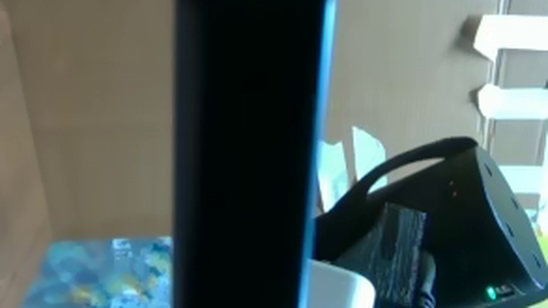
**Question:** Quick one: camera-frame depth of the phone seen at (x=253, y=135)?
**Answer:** 4.9 cm.

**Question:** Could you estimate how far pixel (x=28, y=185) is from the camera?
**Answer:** 91.8 cm.

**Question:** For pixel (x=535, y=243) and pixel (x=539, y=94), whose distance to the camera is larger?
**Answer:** Pixel (x=539, y=94).

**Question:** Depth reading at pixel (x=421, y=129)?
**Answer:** 103.0 cm.

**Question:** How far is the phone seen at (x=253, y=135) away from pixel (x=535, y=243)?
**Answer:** 21.7 cm.

